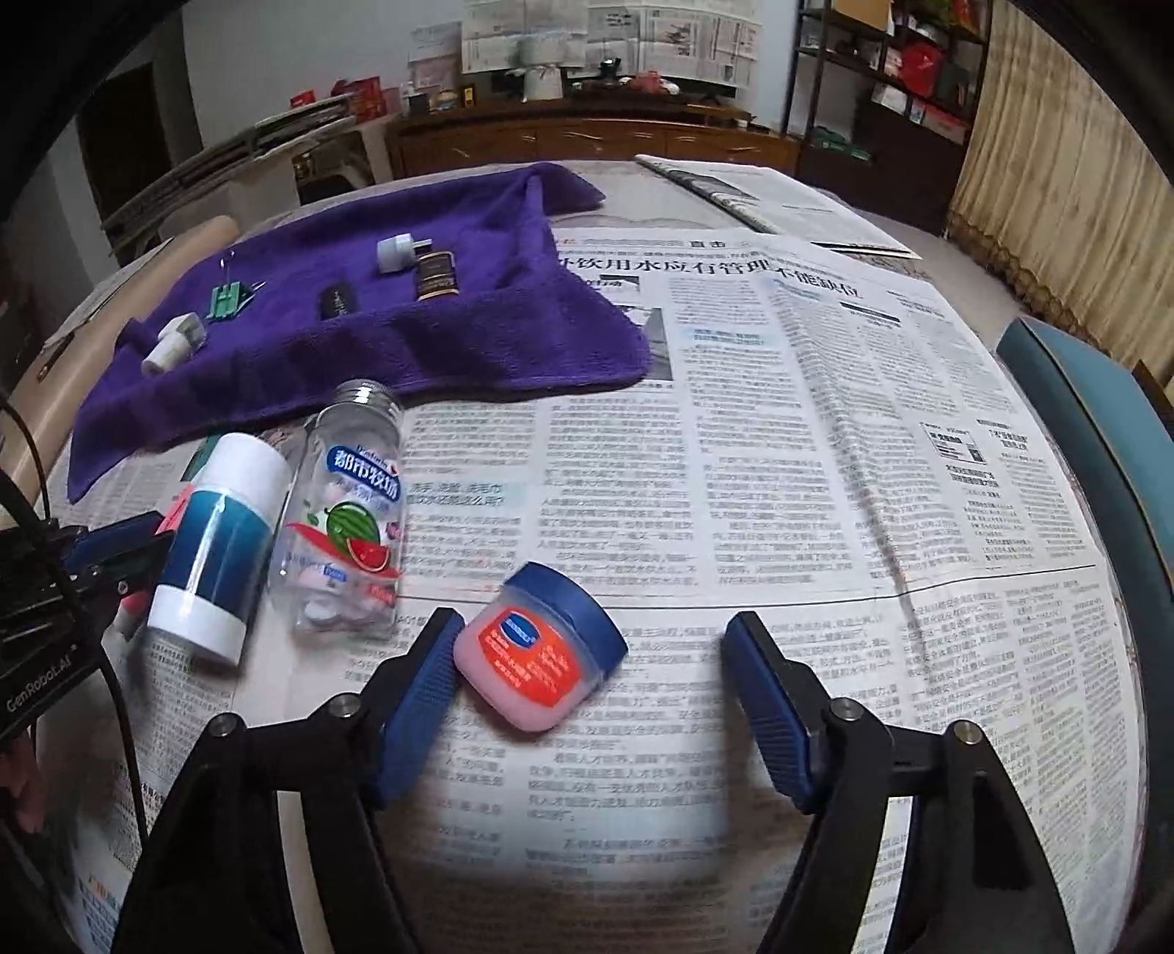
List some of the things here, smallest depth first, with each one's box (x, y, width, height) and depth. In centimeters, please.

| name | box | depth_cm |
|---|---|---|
| pink vaseline jar | [453, 562, 174, 170] | 9.9 |
| clear plastic bottle | [269, 379, 135, 252] | 10.3 |
| newspaper | [41, 229, 1102, 725] | 16.6 |
| purple towel | [68, 164, 581, 337] | 20.3 |
| black battery | [416, 251, 43, 50] | 21.7 |
| newspaper | [635, 155, 284, 104] | 34.9 |
| wooden cabinet | [386, 101, 412, 77] | 143.9 |

